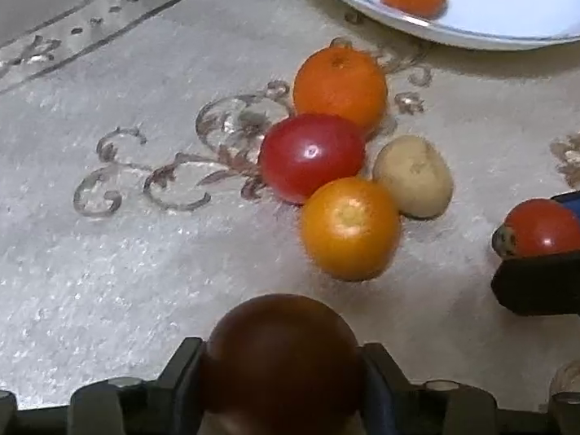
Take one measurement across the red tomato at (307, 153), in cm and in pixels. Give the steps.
Physical size: about 3.5 cm
Edge pixels: (262, 178), (357, 127)
Size in the image = sqrt((357 - 262)^2 + (178 - 127)^2) = 108 px
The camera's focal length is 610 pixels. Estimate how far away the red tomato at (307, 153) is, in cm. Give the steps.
Distance = focal length * physical size / size in the image = 610 * 3.5 / 108 = 19.8 cm
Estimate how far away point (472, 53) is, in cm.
25.6
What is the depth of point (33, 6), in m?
0.261
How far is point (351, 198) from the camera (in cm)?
17.5
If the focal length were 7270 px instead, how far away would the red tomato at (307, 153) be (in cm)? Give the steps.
Distance = focal length * physical size / size in the image = 7270 * 3.5 / 108 = 235.6 cm
